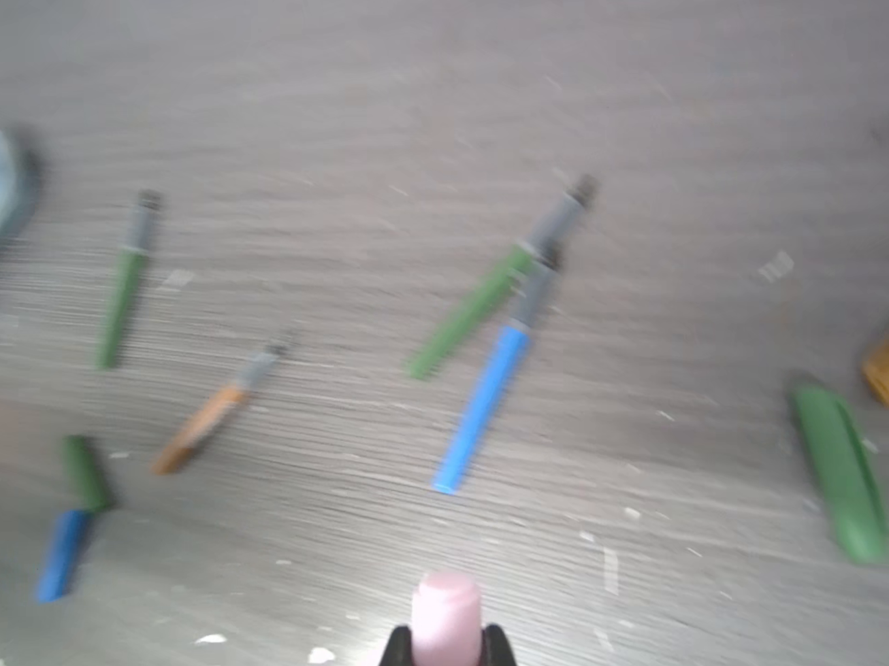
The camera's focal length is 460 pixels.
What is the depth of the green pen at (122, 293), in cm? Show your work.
Physical size ≈ 12.6 cm
Opposite edges: (100, 369), (152, 191)
Size in the image = √((152 - 100)² + (369 - 191)²) = 185 px
Depth = focal length · physical size / size in the image = 460 · 12.6 / 185 = 31.3 cm
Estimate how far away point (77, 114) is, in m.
0.38
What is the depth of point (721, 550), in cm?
18.4
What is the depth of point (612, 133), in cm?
22.0
